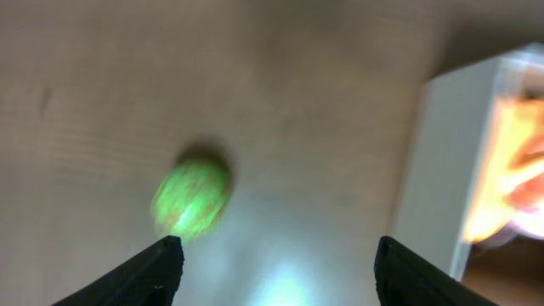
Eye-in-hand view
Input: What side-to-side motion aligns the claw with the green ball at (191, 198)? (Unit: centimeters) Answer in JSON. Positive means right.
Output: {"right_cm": -6.8}
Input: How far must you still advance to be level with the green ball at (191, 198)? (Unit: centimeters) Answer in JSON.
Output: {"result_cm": 11.7}
